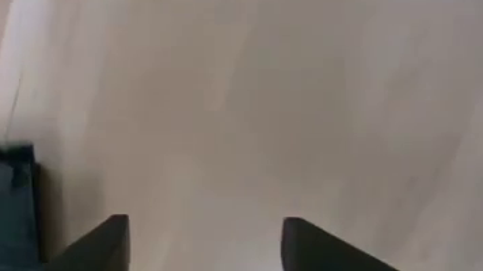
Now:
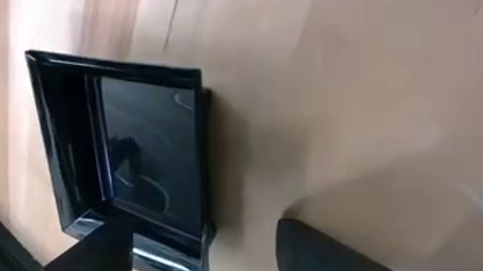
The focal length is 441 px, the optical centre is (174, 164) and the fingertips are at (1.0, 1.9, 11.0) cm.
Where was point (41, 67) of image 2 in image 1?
out of view
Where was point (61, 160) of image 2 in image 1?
out of view
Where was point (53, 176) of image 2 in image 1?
out of view
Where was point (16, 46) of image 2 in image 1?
out of view
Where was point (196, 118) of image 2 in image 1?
[32, 183]
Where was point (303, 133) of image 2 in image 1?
[97, 182]
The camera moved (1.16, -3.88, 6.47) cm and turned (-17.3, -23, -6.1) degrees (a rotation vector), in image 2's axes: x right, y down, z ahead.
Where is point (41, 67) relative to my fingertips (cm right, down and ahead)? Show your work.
Same point in image 1: out of view, so can't triangulate
Depth by eye ≈ 13.0 cm
Right of the camera = (x − centre x) × depth / focal length = (41 − 174) × 13.0 / 441 = -3.9 cm
Down from the camera = (y − centre y) × depth / focal length = (67 − 164) × 13.0 / 441 = -2.9 cm
Offset = (right, down, depth) − fingertips = (-3.9, -2.9, 13.0) − (1.0, 1.9, 11.0) = (-4.9, -4.8, 2.0) cm
Is that point where the fingertips would close? no
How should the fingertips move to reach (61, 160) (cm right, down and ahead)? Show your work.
Same point in image 1: out of view, so can't triangulate
Depth by eye ≈ 14.3 cm
Right of the camera = (x − centre x) × depth / focal length = (61 − 174) × 14.3 / 441 = -3.7 cm
Down from the camera = (y − centre y) × depth / focal length = (160 − 164) × 14.3 / 441 = -0.1 cm
Offset = (right, down, depth) − fingertips = (-3.7, -0.1, 14.3) − (1.0, 1.9, 11.0) = (-4.7, -2.0, 3.3) cm
Is that point where the fingertips would close? no
